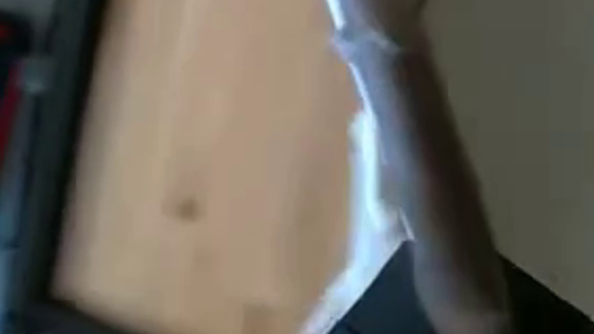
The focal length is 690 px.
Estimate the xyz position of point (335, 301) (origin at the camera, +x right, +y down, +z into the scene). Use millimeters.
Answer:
(22, 73, 376)

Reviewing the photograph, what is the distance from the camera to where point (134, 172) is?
447 millimetres

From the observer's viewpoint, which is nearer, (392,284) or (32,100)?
(392,284)

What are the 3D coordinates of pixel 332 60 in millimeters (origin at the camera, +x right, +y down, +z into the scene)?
(21, -59, 379)

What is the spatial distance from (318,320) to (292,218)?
0.058 metres

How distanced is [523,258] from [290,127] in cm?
14.7

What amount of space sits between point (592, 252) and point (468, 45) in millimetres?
118

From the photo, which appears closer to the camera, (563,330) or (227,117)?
(563,330)

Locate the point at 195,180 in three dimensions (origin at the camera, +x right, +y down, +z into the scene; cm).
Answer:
(-5.9, 0.8, 42.3)

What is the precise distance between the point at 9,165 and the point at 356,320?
0.460 meters

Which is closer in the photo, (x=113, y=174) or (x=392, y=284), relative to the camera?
(x=392, y=284)

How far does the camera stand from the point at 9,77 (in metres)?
0.495

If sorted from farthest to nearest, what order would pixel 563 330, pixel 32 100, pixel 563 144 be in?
pixel 32 100, pixel 563 144, pixel 563 330

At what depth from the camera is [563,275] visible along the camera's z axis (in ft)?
1.028

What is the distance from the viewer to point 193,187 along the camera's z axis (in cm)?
42.4

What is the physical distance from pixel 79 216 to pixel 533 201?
0.967 feet

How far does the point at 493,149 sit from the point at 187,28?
20.5 cm

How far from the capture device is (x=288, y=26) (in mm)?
393

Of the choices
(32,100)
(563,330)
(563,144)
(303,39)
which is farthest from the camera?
(32,100)

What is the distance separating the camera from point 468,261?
0.089 meters

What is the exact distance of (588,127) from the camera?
1.009ft

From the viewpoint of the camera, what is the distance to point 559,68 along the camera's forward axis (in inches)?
12.38

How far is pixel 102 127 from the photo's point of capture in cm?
46.0
